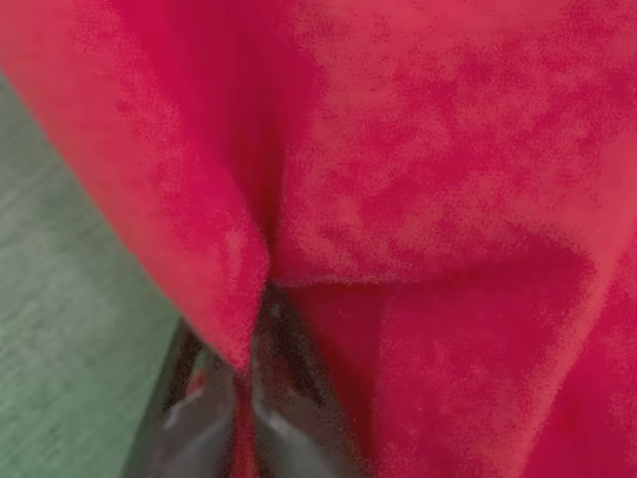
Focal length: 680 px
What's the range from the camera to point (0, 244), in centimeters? around 9.5 centimeters
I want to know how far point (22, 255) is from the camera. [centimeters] around 9.6 centimeters
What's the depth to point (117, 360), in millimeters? around 100 millimeters
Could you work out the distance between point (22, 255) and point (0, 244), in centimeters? around 0.4 centimeters
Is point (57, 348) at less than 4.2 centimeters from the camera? no
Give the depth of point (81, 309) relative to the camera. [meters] around 0.099 meters
